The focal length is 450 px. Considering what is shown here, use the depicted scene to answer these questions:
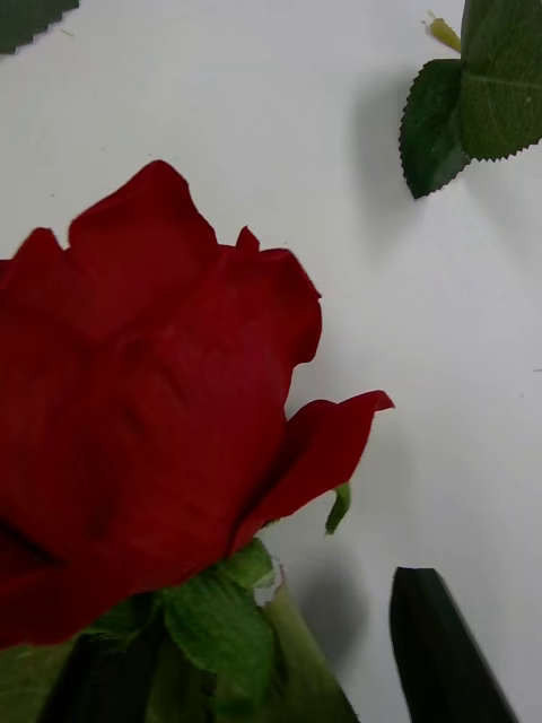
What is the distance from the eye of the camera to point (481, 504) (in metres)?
0.128

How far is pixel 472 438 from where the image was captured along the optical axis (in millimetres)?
131

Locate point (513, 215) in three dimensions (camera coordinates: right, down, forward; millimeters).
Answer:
(85, -51, 150)

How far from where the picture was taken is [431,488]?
126mm

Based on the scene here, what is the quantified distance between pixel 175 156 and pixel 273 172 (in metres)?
0.029

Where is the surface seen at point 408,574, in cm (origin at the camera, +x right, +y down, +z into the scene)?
(3.3, 4.9, 10.1)

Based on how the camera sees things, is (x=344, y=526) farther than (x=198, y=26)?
No

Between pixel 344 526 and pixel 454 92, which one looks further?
pixel 454 92

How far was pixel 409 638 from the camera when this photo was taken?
0.313ft

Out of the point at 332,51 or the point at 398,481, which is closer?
the point at 398,481

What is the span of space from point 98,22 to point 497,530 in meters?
0.192

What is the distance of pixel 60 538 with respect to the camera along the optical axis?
3.01 inches

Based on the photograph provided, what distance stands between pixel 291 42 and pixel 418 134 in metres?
0.052

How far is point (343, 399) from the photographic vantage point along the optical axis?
0.125 m

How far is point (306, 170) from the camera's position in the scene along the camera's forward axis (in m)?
0.137

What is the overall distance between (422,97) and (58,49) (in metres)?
0.113

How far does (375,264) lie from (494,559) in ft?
0.303

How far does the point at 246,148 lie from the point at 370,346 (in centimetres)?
7.1

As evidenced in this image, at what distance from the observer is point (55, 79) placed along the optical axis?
12.6 centimetres

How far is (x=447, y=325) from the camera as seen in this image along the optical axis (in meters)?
0.137

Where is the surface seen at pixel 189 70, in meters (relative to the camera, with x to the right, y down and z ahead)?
(-0.024, -0.090, 0.136)
